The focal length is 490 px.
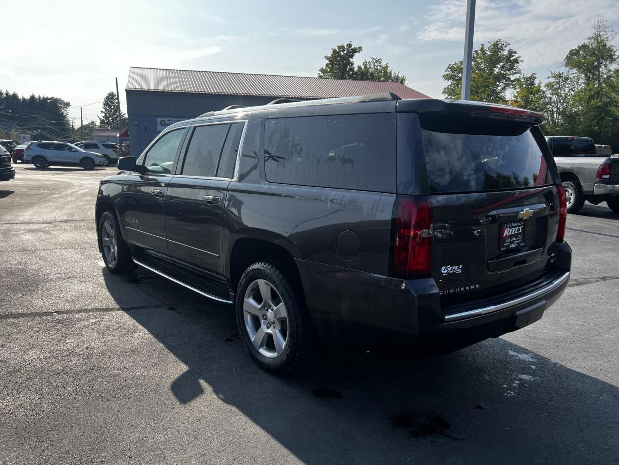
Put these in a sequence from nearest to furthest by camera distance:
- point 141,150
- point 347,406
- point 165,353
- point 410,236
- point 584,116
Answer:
point 410,236 < point 347,406 < point 165,353 < point 141,150 < point 584,116

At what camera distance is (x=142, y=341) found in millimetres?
4074

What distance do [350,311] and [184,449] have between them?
1166 mm

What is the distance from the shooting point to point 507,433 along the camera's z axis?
283 centimetres

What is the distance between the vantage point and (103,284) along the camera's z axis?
5691mm

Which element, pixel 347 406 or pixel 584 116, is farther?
pixel 584 116

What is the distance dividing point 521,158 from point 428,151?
3.02 ft

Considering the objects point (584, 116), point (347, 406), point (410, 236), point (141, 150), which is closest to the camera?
point (410, 236)

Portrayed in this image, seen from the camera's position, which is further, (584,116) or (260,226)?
(584,116)

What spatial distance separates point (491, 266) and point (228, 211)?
194 cm

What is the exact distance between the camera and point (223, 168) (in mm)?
4031

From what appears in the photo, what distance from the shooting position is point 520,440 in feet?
9.08

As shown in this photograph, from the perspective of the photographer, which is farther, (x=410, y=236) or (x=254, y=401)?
(x=254, y=401)

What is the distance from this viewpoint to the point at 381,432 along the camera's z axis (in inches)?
111

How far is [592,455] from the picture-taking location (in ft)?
8.58

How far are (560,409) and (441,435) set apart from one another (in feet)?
2.92

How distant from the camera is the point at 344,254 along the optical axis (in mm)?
2863

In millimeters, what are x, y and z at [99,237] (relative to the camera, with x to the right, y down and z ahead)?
(-2690, 69, 6324)

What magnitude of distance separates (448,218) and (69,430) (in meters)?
2.42

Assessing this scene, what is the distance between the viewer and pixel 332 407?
10.2ft

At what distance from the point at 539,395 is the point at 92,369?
311 cm

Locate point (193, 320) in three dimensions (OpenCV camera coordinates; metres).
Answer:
(-1.08, 0.82, 4.61)

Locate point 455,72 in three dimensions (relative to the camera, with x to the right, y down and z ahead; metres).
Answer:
(16.92, -18.51, 57.34)
